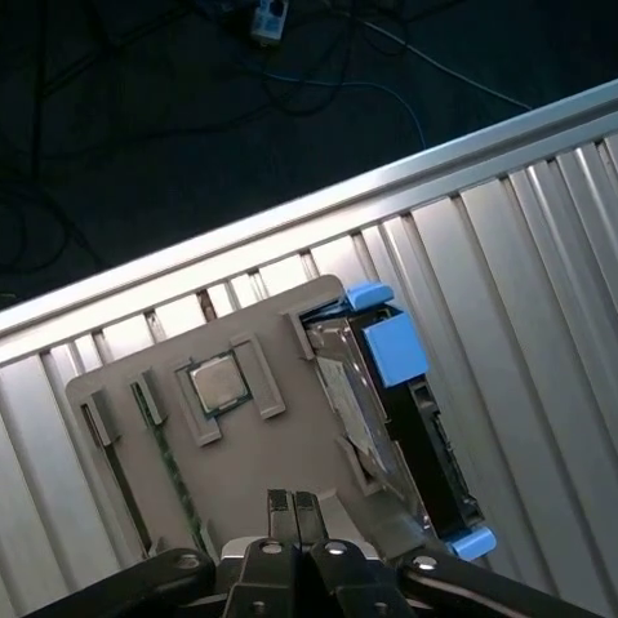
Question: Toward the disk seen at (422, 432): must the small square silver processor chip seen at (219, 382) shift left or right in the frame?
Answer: right

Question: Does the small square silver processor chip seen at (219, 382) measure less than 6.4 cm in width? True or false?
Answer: true

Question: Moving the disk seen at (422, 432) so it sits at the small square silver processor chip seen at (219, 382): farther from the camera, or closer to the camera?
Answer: farther

